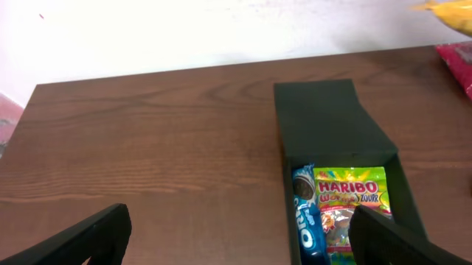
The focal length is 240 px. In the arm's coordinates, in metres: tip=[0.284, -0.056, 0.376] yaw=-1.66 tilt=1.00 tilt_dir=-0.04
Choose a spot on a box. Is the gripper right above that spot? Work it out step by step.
Box: at (333, 136)
Spot straight below the gripper: (251, 262)
Offset right in the picture ≈ 0.167 m
Offset up in the picture ≈ 0.218 m
Picture right, in the arm's axes = (cos(yaw), sin(yaw)) = (cos(-1.66), sin(-1.66)) = (-0.089, -0.996)
Picture up, in the arm's axes = (-sin(yaw), cos(yaw)) = (0.996, -0.089)
Move = offset right × picture right + offset up × picture up = 0.167 × (-0.089, -0.996) + 0.218 × (0.996, -0.089) = (0.202, -0.186) m
Goal = tip + move = (0.284, -0.056) + (0.202, -0.186) = (0.486, -0.242) m
Length of the move = √(0.202² + (-0.186)²) = 0.275 m
Lined up (within 0.02 m)? 0.275 ≥ 0.02, so no
